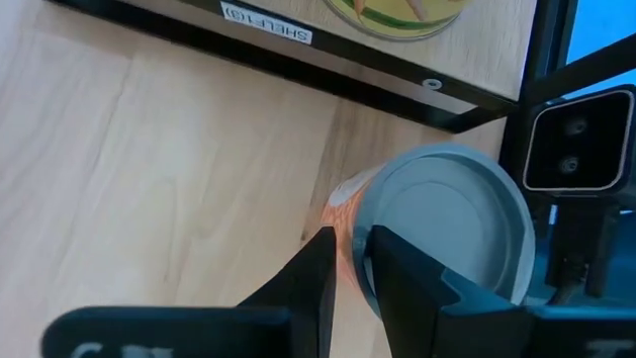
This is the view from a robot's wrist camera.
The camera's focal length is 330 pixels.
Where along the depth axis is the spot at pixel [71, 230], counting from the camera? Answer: 13.6 cm.
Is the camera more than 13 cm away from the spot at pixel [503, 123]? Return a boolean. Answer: True
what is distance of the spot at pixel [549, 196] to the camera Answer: About 15.2 cm.
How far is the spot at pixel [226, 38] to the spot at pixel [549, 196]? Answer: Just about 16.5 cm.
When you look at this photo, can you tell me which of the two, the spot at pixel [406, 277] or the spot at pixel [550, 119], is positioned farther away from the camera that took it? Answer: The spot at pixel [550, 119] is further.
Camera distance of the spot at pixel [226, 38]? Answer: The spot at pixel [226, 38] sits about 14.5 cm away.
